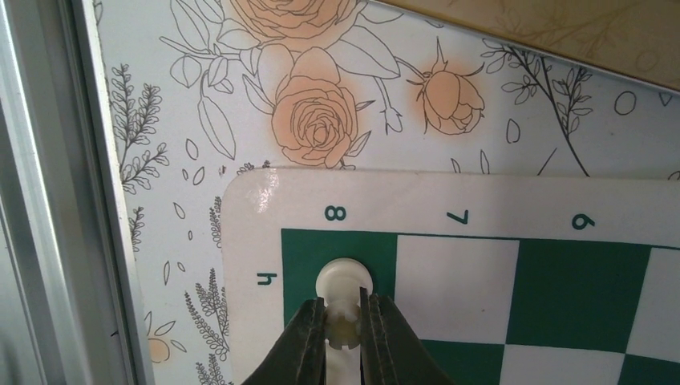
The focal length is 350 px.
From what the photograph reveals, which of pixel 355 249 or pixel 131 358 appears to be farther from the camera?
pixel 131 358

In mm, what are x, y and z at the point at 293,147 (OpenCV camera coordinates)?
(-15, -15, 105)

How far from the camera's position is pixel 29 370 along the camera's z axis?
13.1 centimetres

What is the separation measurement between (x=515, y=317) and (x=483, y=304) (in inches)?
0.44

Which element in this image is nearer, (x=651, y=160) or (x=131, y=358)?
(x=651, y=160)

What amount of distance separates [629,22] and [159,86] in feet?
0.44

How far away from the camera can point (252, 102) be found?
10.3 cm

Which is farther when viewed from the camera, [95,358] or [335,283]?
[95,358]

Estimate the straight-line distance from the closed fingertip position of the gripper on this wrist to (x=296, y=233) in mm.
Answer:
31

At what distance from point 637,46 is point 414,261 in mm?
84

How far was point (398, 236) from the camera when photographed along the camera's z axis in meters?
0.11

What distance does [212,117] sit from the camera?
10.5 cm

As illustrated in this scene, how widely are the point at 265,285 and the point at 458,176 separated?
0.235ft

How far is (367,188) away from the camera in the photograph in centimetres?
10.5

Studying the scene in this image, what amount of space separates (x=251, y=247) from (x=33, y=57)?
89 millimetres

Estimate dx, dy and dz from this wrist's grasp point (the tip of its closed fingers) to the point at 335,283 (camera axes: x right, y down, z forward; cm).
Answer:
(-0.4, -0.7, 1.2)

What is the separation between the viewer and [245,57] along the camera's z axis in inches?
3.96

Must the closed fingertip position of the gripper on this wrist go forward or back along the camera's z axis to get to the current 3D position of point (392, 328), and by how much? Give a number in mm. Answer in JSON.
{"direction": "back", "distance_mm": 22}

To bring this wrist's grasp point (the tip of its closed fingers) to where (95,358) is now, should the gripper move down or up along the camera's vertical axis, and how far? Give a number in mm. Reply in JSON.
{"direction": "down", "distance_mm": 28}

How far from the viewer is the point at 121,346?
134 mm

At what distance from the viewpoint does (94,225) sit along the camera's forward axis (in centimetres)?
12.1

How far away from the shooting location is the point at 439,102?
0.323ft

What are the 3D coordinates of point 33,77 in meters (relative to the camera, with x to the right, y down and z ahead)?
(-0.096, -0.037, 0.107)

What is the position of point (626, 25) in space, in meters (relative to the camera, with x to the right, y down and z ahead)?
(0.075, -0.045, 0.089)

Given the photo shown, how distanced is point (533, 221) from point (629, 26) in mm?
57
